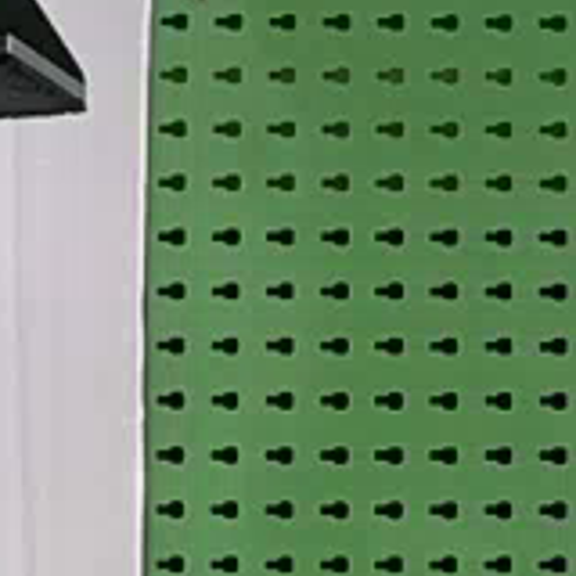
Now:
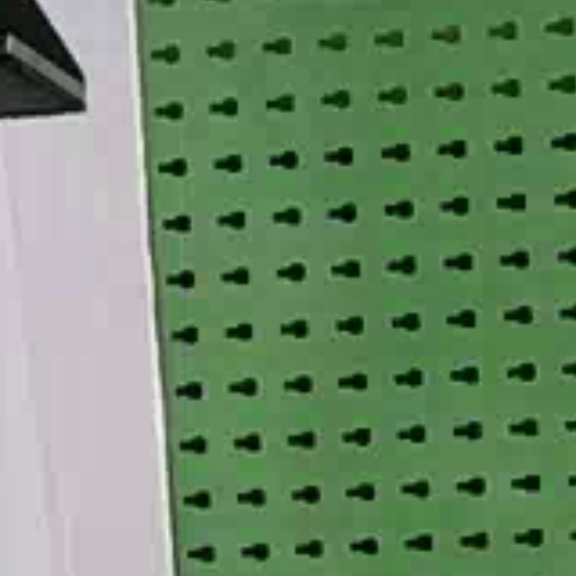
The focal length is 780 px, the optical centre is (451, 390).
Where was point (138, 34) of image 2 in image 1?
[150, 53]
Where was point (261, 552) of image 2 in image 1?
[230, 566]
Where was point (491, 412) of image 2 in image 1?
[468, 441]
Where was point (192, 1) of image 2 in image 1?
[204, 28]
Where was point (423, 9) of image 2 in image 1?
[424, 50]
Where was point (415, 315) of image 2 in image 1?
[400, 339]
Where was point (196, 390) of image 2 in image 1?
[177, 402]
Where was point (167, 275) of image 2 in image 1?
[158, 285]
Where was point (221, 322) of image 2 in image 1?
[208, 334]
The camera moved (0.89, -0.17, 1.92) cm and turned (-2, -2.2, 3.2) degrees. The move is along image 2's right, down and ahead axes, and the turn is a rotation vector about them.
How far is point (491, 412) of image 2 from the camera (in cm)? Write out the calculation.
In image 1: (468, 441)
Lens distortion: small
Corrected for the turn = (468, 441) rotated by (2, 2.2, -3.2) degrees = (500, 412)
Disparity in x = 500 - 491 = 9 px, too small to triangulate
Estimated depth ≈ 69.8 cm
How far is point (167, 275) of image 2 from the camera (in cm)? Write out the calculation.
In image 1: (158, 285)
Lens distortion: small
Corrected for the turn = (158, 285) rotated by (2, 2.2, -3.2) degrees = (184, 274)
Disparity in x = 184 - 167 = 17 px
Pixels from centre = 184 - 451 = -267 px
Depth = (focal length × move right - pixels from centre × move ahead) / disparity = (780 × 0.89 - (-267) × 1.92) / 17 = (694.2 - (-512.64)) / 17 = 1206.84 / 17 = 71.0 cm
